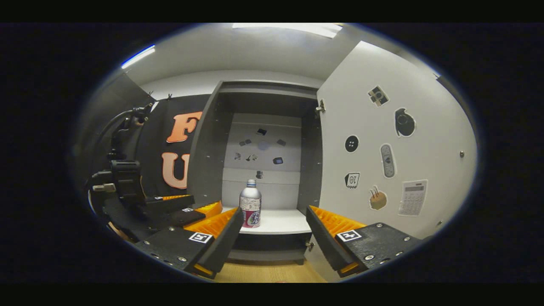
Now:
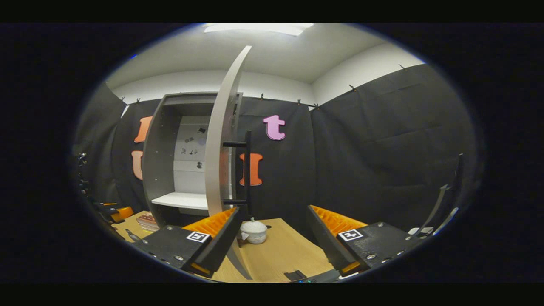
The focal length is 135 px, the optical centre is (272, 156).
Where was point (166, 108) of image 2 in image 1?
[222, 97]
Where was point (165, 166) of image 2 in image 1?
[215, 175]
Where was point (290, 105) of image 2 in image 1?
hidden
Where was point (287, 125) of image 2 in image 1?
hidden
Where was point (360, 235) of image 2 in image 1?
on the gripper
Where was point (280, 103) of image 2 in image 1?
hidden
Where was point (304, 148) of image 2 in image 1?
hidden
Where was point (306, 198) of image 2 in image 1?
hidden
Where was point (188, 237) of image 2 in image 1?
on the gripper
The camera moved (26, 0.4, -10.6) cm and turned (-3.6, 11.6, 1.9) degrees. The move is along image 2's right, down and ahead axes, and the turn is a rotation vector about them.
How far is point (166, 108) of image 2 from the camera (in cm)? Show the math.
In image 1: (222, 97)
Lens distortion: too large to triangulate
Estimated depth ≈ 51.5 cm
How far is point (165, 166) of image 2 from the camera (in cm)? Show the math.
In image 1: (215, 175)
Lens distortion: too large to triangulate
Estimated depth ≈ 58.7 cm
